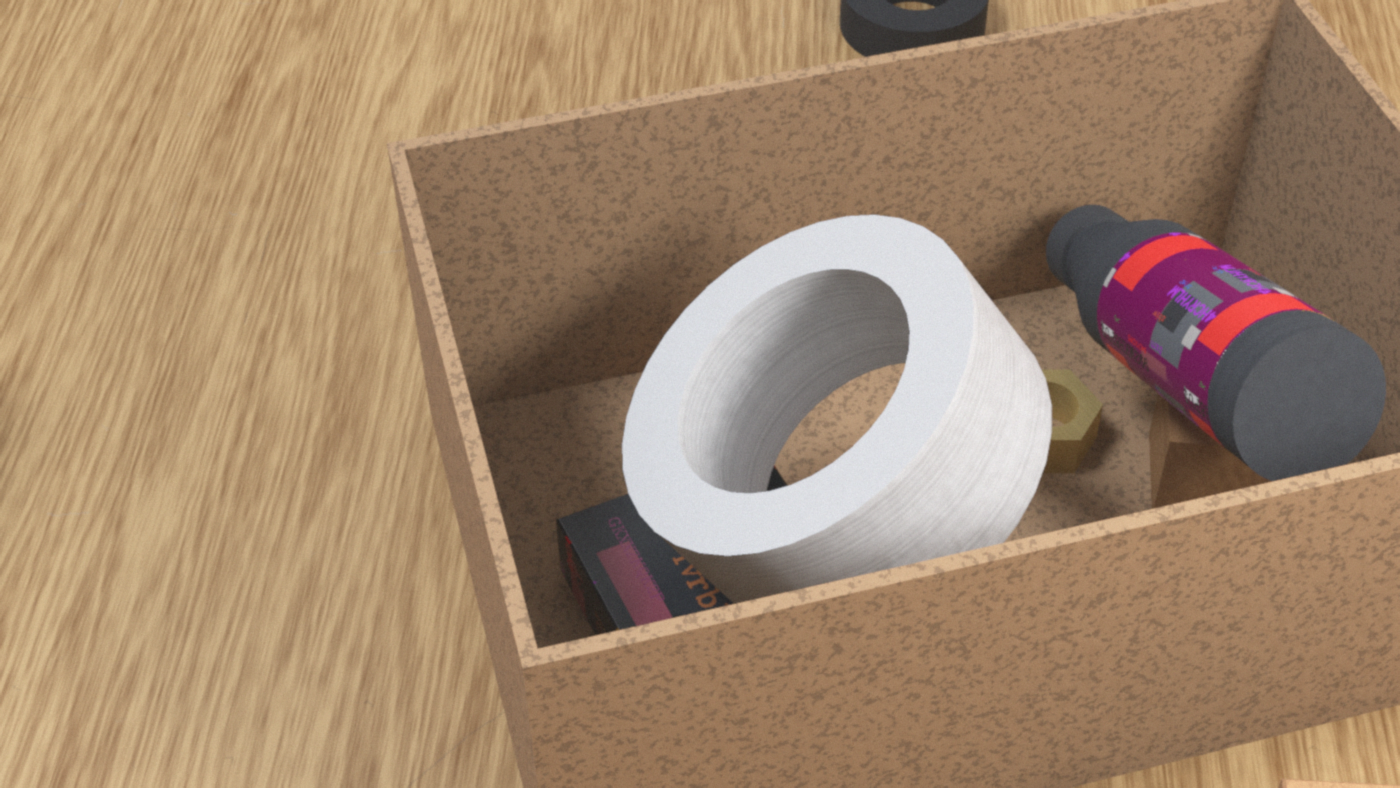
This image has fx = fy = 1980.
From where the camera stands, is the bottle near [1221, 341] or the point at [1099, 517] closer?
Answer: the bottle near [1221, 341]
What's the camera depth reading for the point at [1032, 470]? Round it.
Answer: 55 centimetres
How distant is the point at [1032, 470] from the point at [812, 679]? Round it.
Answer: 9 centimetres
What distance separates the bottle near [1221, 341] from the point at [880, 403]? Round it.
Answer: 15 centimetres
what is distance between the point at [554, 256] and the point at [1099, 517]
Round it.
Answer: 20 centimetres
